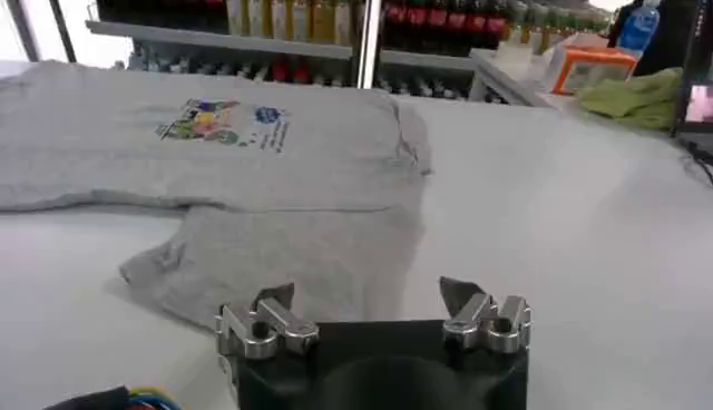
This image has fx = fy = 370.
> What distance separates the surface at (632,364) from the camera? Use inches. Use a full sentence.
In camera coordinates, the surface at (632,364) has a depth of 9.1 in.
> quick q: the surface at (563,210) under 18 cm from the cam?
No
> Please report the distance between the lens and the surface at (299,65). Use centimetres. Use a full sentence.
The surface at (299,65) has a depth from the camera of 146.6 cm.
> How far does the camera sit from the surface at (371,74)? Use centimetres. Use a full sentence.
Relative to the camera, the surface at (371,74) sits at a depth of 124.4 cm.
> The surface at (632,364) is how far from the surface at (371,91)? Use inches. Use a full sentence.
The surface at (371,91) and the surface at (632,364) sit about 21.0 in from each other.
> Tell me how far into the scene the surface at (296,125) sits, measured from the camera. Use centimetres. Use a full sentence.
Along the camera's viewing axis, the surface at (296,125) is 48.9 cm out.
